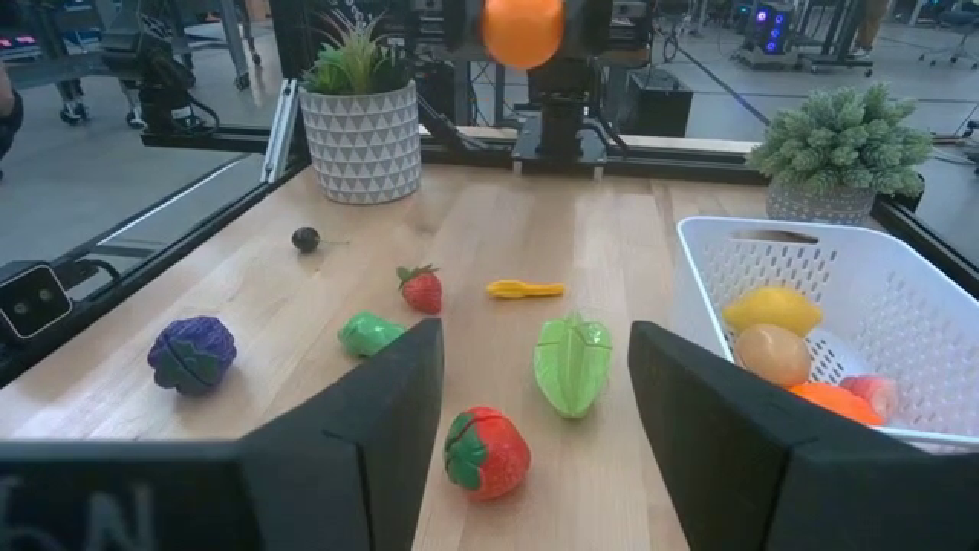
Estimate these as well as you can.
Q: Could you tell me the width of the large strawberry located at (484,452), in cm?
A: 4.5 cm wide.
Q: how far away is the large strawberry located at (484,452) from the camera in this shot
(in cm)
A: The large strawberry located at (484,452) sits about 24.9 cm away.
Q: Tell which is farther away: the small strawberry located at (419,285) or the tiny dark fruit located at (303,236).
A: The tiny dark fruit is the farther one.
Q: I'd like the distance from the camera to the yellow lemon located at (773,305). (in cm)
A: The camera is 35.0 cm from the yellow lemon located at (773,305).
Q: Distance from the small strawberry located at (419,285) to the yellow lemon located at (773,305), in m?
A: The distance is about 0.261 m.
